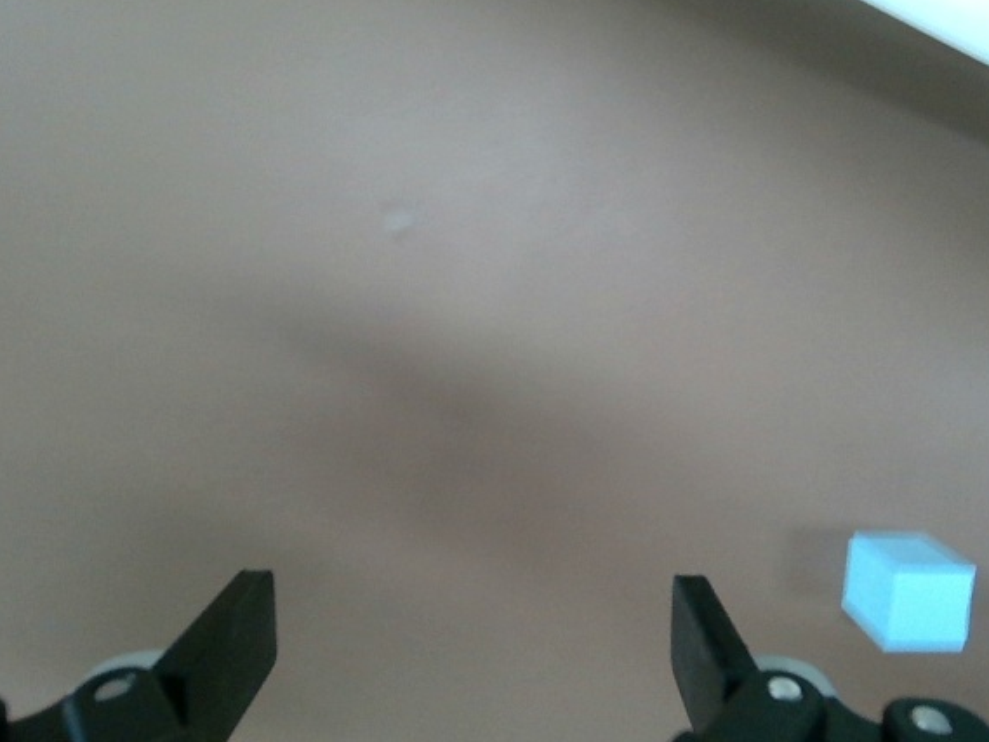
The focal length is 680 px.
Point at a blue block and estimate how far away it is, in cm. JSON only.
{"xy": [908, 586], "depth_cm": 50.0}
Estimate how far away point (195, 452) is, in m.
0.497
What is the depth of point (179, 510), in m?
0.502
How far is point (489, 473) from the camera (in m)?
0.514
